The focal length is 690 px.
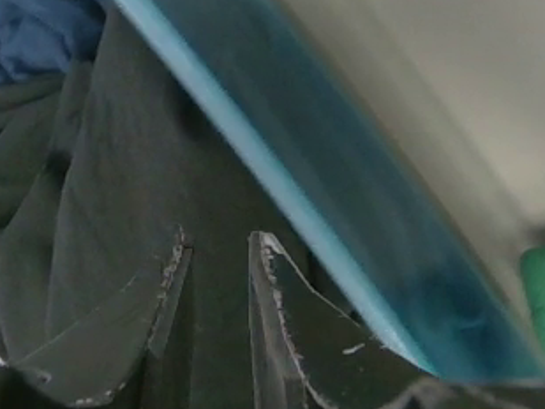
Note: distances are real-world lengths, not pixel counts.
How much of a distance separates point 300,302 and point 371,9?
14.1 cm

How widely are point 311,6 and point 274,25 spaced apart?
19mm

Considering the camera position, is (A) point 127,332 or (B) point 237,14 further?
(B) point 237,14

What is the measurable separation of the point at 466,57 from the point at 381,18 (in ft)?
0.097

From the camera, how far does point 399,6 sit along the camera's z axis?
0.212m

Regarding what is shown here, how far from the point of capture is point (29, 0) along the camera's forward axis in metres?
0.260

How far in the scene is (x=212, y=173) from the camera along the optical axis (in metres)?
0.187

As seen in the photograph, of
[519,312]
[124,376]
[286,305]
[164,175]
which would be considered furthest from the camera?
[519,312]

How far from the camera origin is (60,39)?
266 millimetres

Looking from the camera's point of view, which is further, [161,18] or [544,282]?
[544,282]

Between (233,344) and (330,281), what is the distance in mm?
34

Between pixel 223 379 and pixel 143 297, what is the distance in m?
0.109

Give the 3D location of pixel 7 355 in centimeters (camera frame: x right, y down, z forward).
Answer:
(-10.0, 5.7, 25.7)

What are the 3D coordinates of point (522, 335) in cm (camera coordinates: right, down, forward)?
(8.4, 4.4, 24.2)

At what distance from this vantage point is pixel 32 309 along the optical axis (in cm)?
24.4

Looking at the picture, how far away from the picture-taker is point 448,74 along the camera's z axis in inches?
8.43

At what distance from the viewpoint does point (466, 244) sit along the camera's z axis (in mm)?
242

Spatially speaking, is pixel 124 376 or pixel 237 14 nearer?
pixel 124 376

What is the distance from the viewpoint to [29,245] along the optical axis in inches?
9.77

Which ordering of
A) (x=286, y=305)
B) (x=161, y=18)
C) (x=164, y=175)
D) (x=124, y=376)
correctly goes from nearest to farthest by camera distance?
1. (x=124, y=376)
2. (x=286, y=305)
3. (x=161, y=18)
4. (x=164, y=175)

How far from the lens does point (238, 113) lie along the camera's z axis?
0.171m

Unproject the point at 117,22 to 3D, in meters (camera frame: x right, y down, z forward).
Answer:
(-0.045, -0.053, 0.195)

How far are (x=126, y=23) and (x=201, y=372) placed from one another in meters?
0.104
